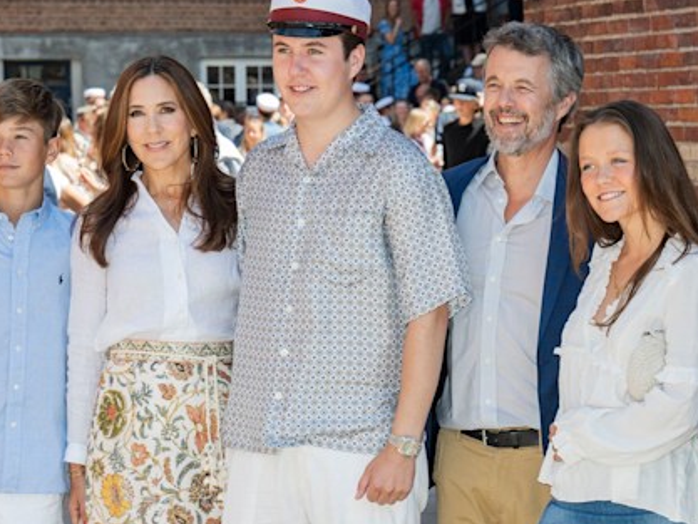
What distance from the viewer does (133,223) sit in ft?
16.1

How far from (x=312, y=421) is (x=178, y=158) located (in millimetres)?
917

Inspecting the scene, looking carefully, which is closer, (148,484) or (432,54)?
(148,484)

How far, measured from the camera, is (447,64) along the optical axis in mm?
26432

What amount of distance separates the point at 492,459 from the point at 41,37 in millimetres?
26907

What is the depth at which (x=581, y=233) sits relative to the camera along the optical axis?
4.50 m

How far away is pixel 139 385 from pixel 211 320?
26 cm

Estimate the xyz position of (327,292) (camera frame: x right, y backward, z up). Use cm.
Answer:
(-5, -447, -8)

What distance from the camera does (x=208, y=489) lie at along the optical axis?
483cm

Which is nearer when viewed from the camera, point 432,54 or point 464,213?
point 464,213

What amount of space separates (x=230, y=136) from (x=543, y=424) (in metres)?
16.6

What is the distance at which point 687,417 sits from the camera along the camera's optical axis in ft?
13.3

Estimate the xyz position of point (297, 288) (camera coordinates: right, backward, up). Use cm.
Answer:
(-13, -450, -7)

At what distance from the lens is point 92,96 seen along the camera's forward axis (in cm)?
2094

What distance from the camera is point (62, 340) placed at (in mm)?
4983

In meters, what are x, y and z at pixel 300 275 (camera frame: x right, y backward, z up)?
(-0.12, -4.50, -0.03)

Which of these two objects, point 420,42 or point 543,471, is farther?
point 420,42

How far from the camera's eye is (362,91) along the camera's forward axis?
2297 cm

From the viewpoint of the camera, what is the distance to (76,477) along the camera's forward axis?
494 centimetres

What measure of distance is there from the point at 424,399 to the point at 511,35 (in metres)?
1.03

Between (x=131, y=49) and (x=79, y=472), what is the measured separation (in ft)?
85.9
